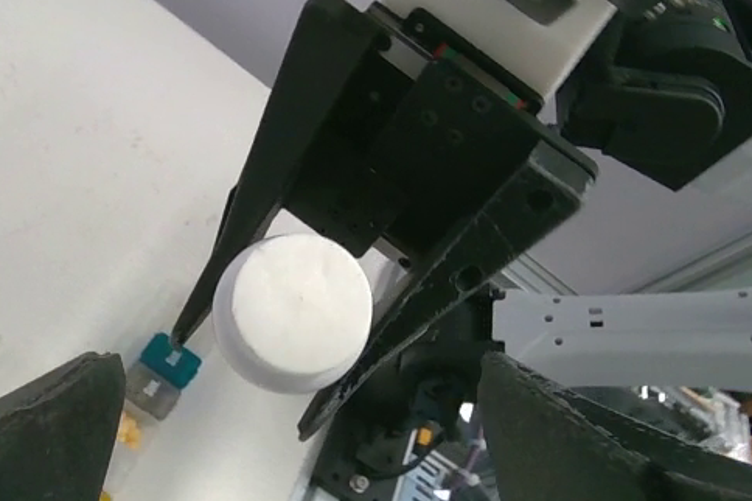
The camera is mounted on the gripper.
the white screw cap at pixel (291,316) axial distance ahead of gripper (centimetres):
1.8
